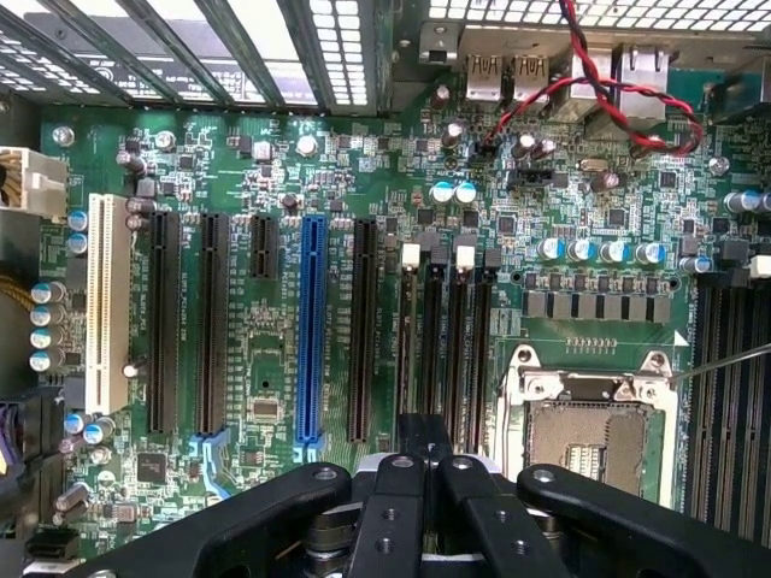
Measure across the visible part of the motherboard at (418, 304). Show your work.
Actual size: about 26.6 cm
Edge pixels: (61, 333), (696, 283)
Size in pixels = sqrt((696 - 61)^2 + (333 - 283)^2) = 637 px
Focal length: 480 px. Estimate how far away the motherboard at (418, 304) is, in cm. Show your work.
Depth = focal length * actual size / size in pixels = 480 * 26.6 / 637 = 20.0 cm
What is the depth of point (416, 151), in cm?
19.5
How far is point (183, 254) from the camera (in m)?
0.195
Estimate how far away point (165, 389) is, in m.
0.194
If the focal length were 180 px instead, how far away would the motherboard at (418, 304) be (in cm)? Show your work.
Depth = focal length * actual size / size in pixels = 180 * 26.6 / 637 = 7.5 cm
